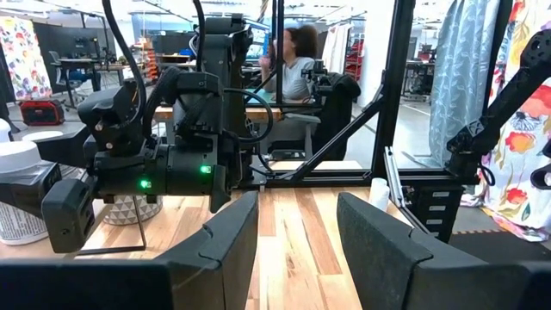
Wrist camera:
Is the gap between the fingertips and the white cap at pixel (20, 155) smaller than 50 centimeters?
yes
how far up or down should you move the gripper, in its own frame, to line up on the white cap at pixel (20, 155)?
3.7 centimeters down
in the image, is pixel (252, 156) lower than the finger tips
no
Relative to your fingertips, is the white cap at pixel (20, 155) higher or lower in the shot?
higher
